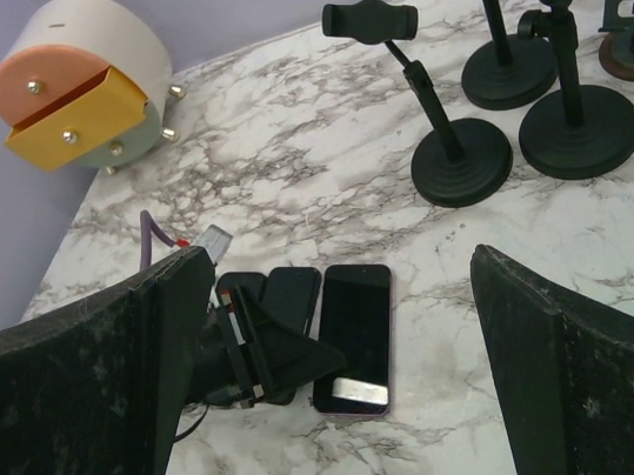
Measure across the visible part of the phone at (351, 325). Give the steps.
True size ~ 14.6 cm
Opposite edges: (350, 414), (353, 265)
Apparent size = sqrt((353 - 350)**2 + (414 - 265)**2) = 149 px
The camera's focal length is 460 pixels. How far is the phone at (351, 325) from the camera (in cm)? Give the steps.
Depth = focal length * true size / apparent size = 460 * 14.6 / 149 = 45.1 cm
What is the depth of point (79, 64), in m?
0.674
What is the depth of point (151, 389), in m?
0.105
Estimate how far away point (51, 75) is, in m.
0.680
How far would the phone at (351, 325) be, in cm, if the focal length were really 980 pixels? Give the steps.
Depth = focal length * true size / apparent size = 980 * 14.6 / 149 = 96.0 cm
